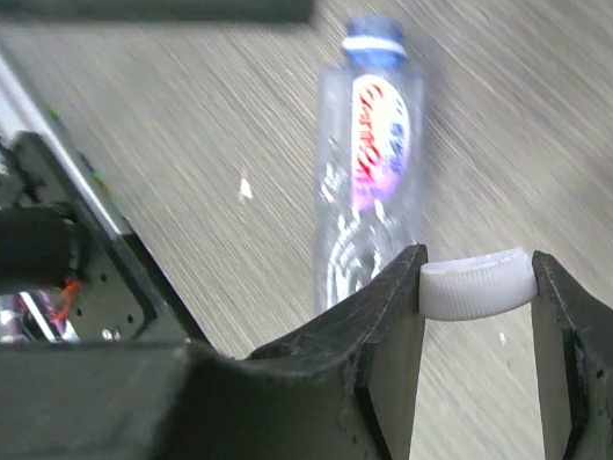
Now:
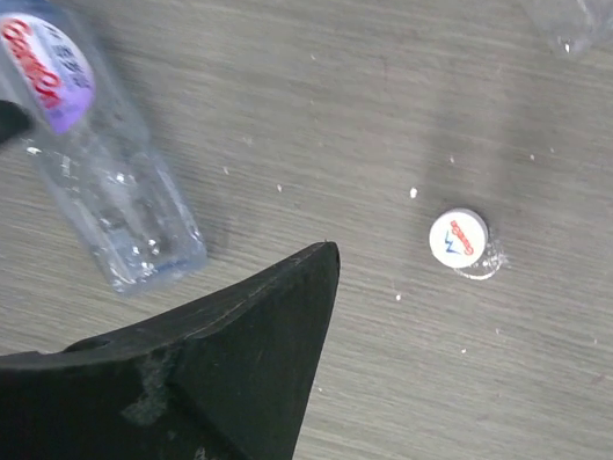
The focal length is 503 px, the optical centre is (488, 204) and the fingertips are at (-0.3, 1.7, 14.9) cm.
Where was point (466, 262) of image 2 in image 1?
out of view
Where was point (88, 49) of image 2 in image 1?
[416, 128]
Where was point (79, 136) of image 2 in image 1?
[371, 217]
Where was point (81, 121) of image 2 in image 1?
[378, 205]
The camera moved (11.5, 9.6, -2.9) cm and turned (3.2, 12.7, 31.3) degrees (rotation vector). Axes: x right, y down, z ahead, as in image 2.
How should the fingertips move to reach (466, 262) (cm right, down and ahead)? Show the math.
Match in image 1: out of view, so can't triangulate
Depth ≈ 27.5 cm
Right of the camera = (x - centre x) * depth / focal length = (466 - 488) * 27.5 / 503 = -1.2 cm
Down from the camera = (y - centre y) * depth / focal length = (262 - 204) * 27.5 / 503 = 3.2 cm
Offset = (right, down, depth) - fingertips = (-1.2, 3.2, 27.5) - (-0.3, 1.7, 14.9) = (-0.9, 1.5, 12.6) cm
Would the fingertips close on that exact spot? no
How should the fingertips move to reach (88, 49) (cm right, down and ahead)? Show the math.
Match in image 1: (416, 128)
Lens distortion: small
Corrected for the turn = (416, 128) rotated by (-3.2, -12.7, -31.3) degrees = (279, 234)
Disparity in x = 279 - 88 = 191 px
Pixels from centre = 279 - 488 = -209 px
Depth = (focal length * move right - pixels from centre * move ahead) / disparity = (503 * 11.5 - (-209) * (-2.9)) / 191 = (5784.5 - 606.1) / 191 = 5178.4 / 191 = 27.1 cm
Right of the camera ≈ -21.9 cm
Down from the camera ≈ -8.5 cm
Offset = (right, down, depth) - fingertips = (-21.9, -8.5, 27.1) - (-0.3, 1.7, 14.9) = (-21.6, -10.2, 12.2) cm
Would the fingertips close on that exact spot? no
